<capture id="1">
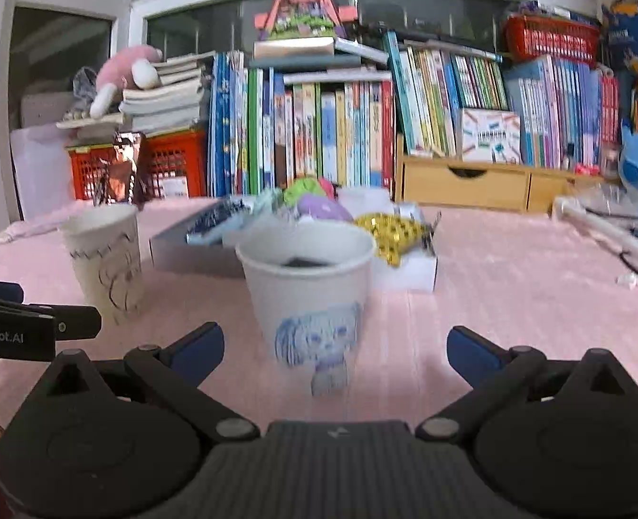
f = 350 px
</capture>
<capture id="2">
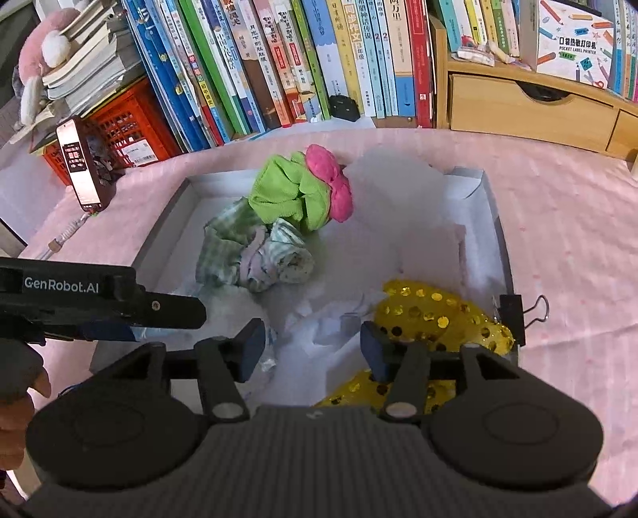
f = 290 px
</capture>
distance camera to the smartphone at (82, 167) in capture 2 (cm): 34
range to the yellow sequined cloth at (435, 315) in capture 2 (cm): 14
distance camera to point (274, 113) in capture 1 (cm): 63
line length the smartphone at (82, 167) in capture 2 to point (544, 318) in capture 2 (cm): 59
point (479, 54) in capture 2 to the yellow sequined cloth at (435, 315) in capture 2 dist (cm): 28
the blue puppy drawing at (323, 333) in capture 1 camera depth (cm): 18
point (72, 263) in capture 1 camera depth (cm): 24
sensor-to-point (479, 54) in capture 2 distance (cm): 23
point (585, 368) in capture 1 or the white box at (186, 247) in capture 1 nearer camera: point (585, 368) in capture 1
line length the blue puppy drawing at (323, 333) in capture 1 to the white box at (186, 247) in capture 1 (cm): 22
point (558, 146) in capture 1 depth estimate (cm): 55
